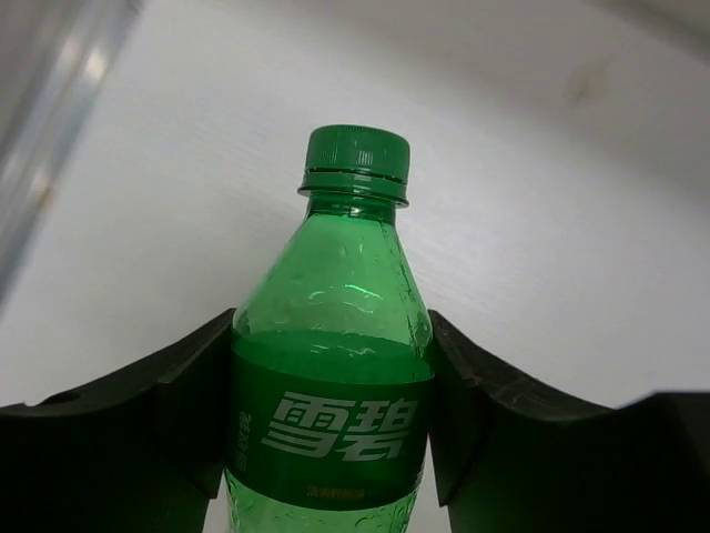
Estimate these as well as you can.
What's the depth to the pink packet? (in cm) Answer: No pink packet in view, so I can't say.
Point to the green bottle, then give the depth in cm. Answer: column 333, row 334, 10.4 centimeters
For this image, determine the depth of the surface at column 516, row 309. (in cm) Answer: I'd estimate 27.8 centimeters.
